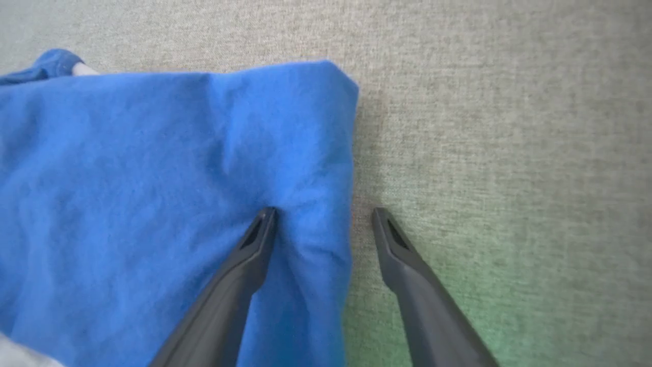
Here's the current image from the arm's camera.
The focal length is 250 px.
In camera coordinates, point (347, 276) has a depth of 0.090 m.
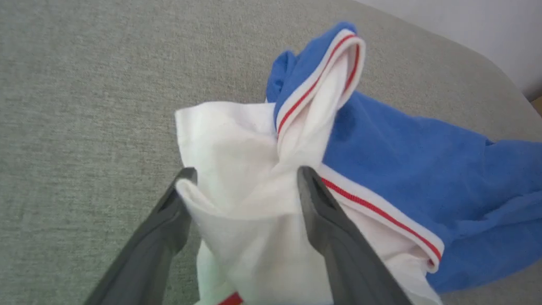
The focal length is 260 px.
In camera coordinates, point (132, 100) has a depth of 0.142 m.
